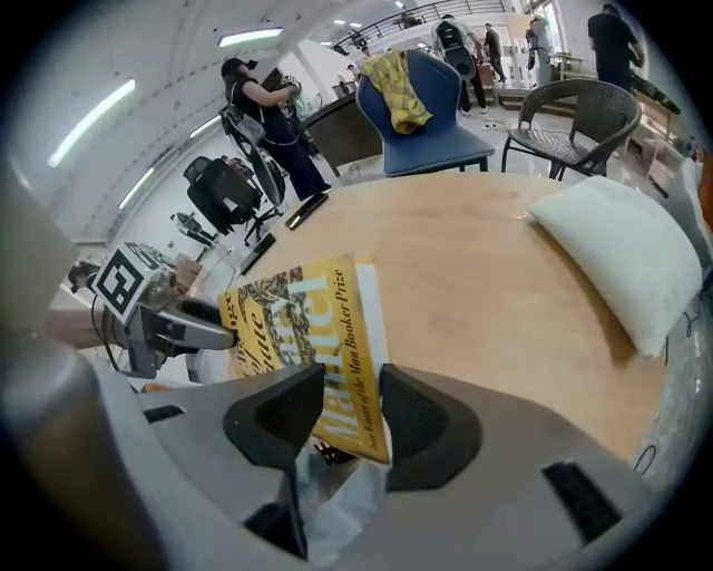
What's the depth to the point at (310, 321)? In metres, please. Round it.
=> It's roughly 0.11 m from the lens.
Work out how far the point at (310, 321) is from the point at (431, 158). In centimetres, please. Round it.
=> Best guess: 61 cm.
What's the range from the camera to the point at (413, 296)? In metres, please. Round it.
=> The depth is 0.21 m.
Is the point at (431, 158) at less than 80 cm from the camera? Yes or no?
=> yes
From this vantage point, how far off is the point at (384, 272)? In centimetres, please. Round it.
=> Maybe 25 cm.
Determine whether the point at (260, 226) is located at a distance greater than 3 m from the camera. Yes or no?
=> no
